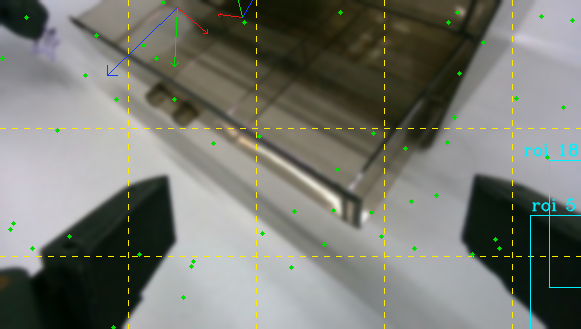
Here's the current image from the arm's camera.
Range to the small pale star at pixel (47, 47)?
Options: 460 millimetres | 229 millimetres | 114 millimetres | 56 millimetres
229 millimetres
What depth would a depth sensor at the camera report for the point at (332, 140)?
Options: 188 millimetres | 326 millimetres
188 millimetres
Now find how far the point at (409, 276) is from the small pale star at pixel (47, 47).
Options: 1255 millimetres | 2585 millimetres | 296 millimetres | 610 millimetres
296 millimetres
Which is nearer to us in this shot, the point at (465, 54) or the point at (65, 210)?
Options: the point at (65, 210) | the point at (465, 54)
the point at (465, 54)
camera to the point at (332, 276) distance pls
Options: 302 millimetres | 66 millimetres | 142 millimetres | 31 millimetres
142 millimetres
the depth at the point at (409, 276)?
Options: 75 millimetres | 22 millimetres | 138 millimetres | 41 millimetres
138 millimetres
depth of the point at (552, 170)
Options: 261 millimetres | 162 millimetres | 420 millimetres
162 millimetres
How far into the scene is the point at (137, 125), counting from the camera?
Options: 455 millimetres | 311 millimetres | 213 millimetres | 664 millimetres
213 millimetres
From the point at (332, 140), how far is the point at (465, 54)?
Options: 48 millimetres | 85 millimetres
85 millimetres
